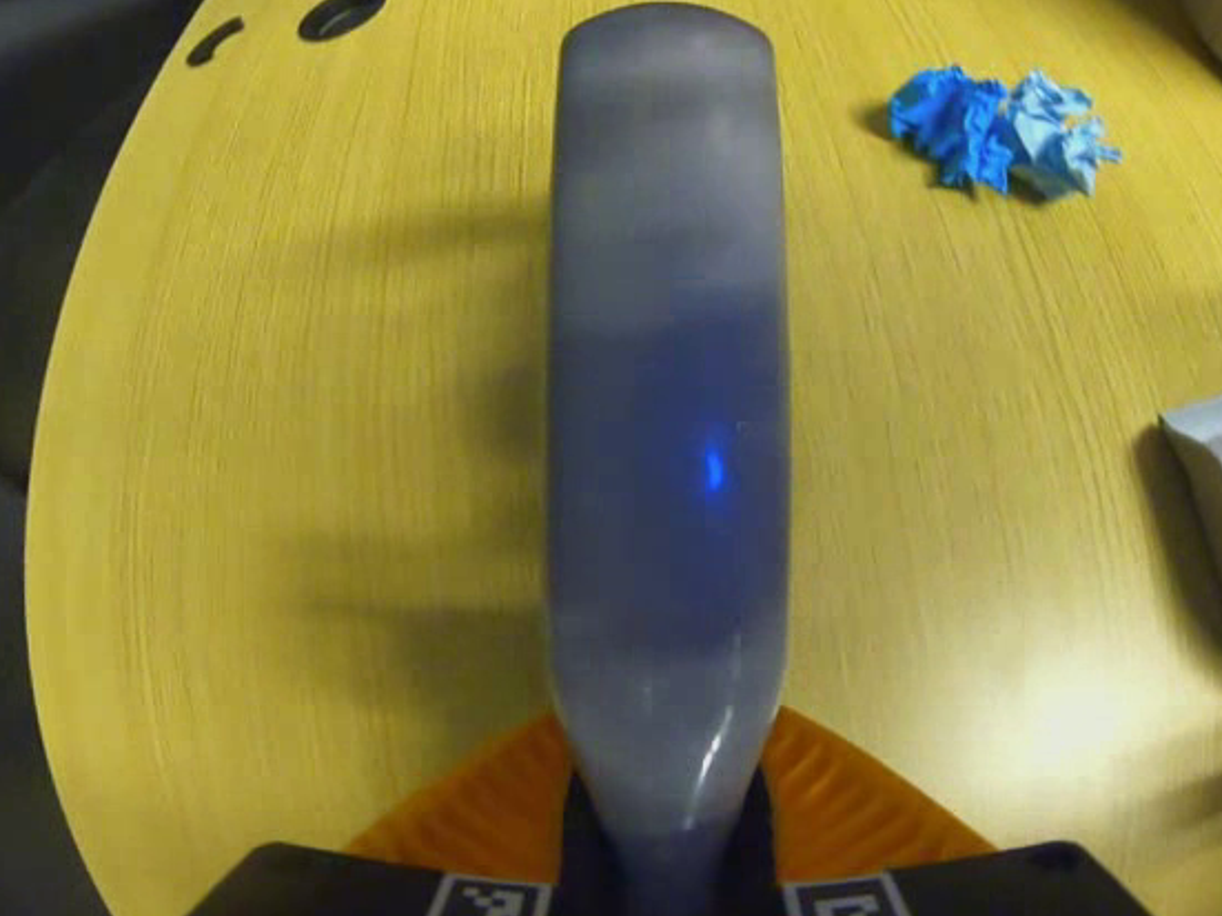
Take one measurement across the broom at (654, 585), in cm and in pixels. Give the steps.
True size ≈ 3.9 cm
Opposite edges: (548, 585), (786, 585)
Size in the image = 786 - 548 = 238 px
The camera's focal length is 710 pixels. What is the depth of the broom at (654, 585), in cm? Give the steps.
Distance = focal length × true size / size in the image = 710 × 3.9 / 238 = 11.6 cm
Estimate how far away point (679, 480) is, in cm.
10.9
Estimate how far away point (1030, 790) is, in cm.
16.3
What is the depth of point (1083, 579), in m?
0.188
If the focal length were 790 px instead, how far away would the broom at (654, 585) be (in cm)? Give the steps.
Distance = focal length × true size / size in the image = 790 × 3.9 / 238 = 12.9 cm
